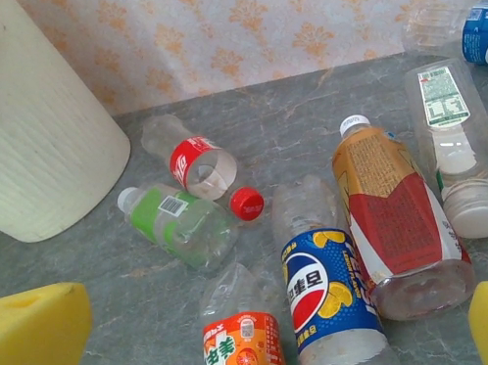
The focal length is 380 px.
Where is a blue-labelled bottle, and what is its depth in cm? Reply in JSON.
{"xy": [328, 301], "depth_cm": 23.9}
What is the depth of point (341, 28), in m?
0.502
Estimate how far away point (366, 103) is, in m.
0.446
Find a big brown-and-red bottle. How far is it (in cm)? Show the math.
Location: (397, 218)
Edge pixels: (350, 230), (435, 198)
Apparent size = √((435 - 350)² + (230 - 198)²) = 91 px
Actual size ≈ 6.2 cm
Depth = focal length × actual size / apparent size = 380 × 6.2 / 91 = 25.9 cm
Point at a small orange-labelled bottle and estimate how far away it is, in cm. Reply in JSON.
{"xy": [245, 350], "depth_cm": 24.3}
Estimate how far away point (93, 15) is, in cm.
58.6
